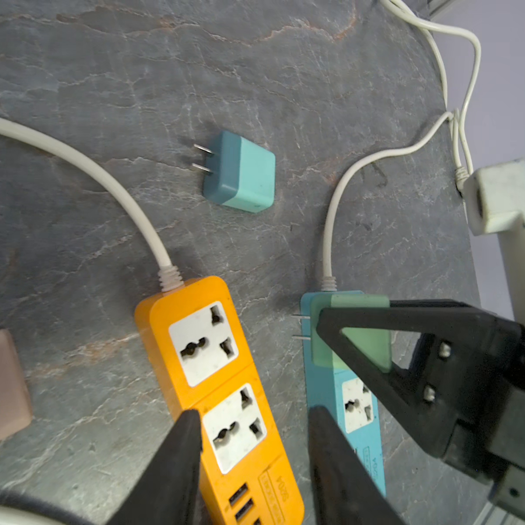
Operator: In the image, does the teal plug at (239, 183) appear up or down from the orange power strip at (187, 321)?
(A) down
(B) up
Robot: (B) up
Operator: How should the gripper move sideways to get away from the orange power strip at (187, 321): to the left or to the right?
(A) left
(B) right
Robot: (B) right
Operator: Does moving the gripper forward 100 millimeters result in the fingertips stopping short of the orange power strip at (187, 321)?
(A) No
(B) Yes
Robot: (A) No
Operator: Is advancing the gripper 180 millimeters too little to take its fingertips up to the teal plug at (239, 183)?
(A) Yes
(B) No
Robot: (B) No
